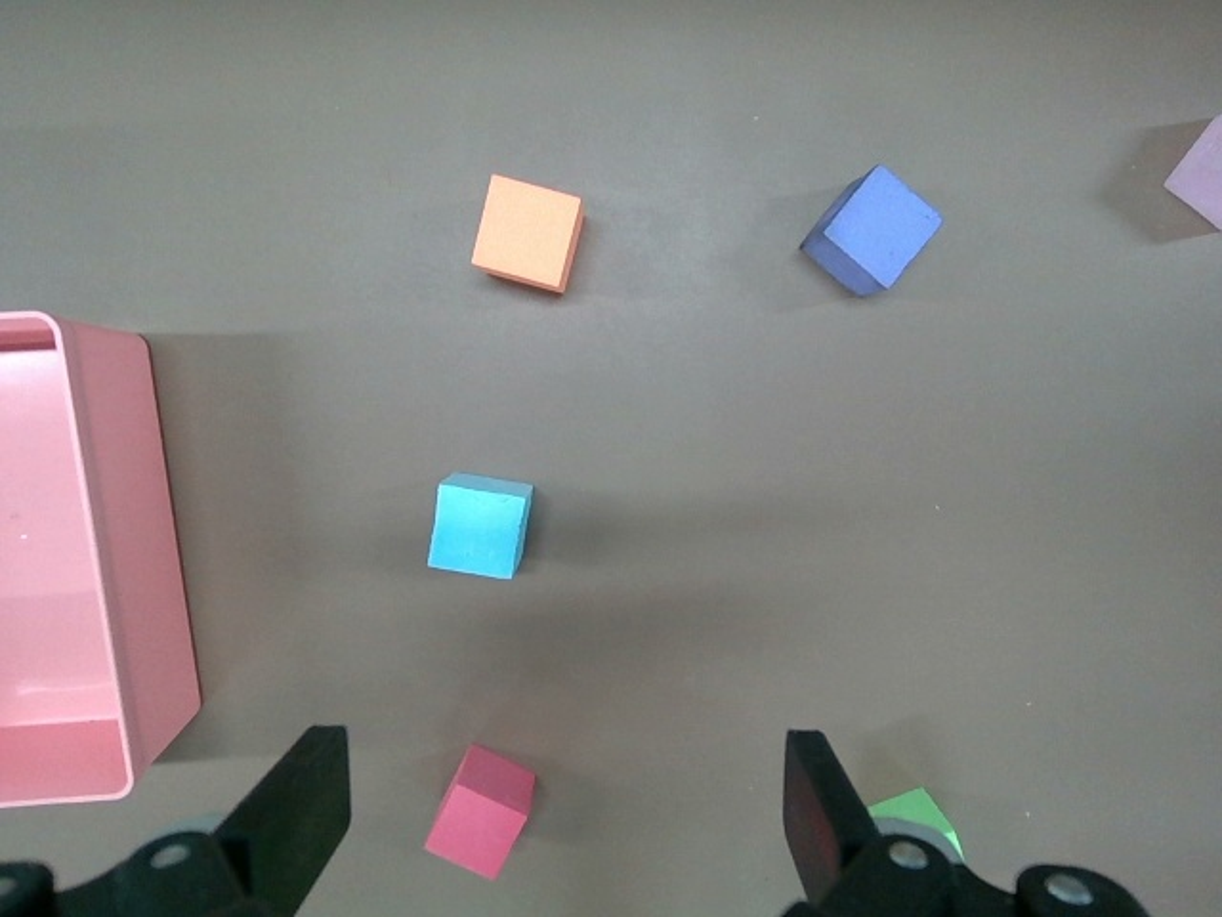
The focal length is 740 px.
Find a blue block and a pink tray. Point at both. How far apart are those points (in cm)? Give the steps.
Blue block: pixel (875, 228), depth ≈ 49.0 cm
Pink tray: pixel (100, 736), depth ≈ 56.2 cm
Difference in the image plane ≈ 67.5 cm
Depth difference = 56.2 - 49.0 = 7.2 cm
Straight-line distance = √(difference in the image plane² + depth difference²) = √(67.5² + 7.2²) = 67.9 cm
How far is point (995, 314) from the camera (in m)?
0.560
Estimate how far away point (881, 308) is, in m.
0.558
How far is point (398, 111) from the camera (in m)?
0.530
